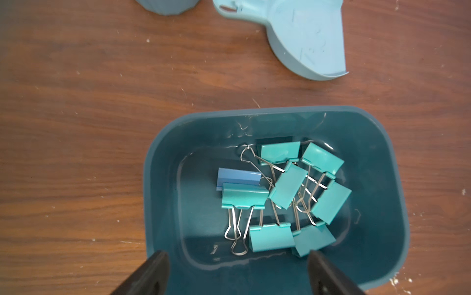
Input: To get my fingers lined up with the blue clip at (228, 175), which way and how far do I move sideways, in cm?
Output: left by 0.9
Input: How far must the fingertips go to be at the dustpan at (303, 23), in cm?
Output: 29.6
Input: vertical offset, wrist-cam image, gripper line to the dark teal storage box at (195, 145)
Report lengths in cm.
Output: up by 0.9
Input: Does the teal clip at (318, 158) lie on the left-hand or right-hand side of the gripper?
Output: right
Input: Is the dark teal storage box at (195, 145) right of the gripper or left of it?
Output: left
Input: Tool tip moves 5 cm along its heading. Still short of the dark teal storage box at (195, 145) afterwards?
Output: Yep
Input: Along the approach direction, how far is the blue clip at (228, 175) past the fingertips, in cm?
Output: 10.1
